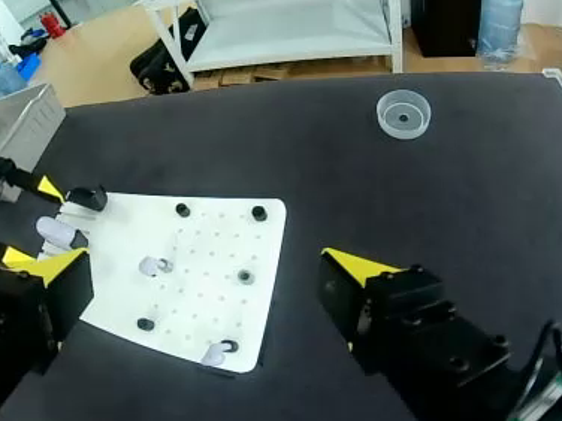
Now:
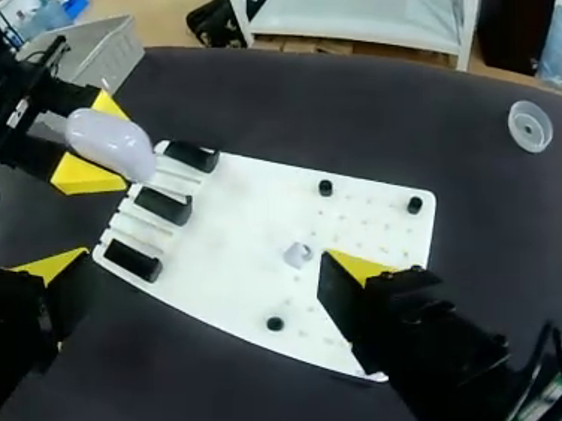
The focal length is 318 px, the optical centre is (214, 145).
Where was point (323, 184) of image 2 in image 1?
[179, 207]
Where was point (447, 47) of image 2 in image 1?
[380, 49]
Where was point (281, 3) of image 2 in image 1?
[215, 38]
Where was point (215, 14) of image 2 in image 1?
[155, 59]
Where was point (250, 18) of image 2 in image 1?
[187, 58]
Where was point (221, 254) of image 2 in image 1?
[110, 273]
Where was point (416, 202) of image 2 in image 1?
[259, 210]
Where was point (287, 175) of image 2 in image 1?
[157, 203]
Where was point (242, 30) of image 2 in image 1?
[181, 71]
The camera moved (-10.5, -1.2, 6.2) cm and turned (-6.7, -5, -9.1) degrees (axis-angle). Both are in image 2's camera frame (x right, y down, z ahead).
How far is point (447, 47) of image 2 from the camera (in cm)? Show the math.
In image 1: (380, 49)
Lens distortion: too large to triangulate
Estimated depth ≈ 106.7 cm
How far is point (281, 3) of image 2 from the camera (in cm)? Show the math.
In image 1: (215, 38)
Lens distortion: too large to triangulate
Estimated depth ≈ 165.1 cm
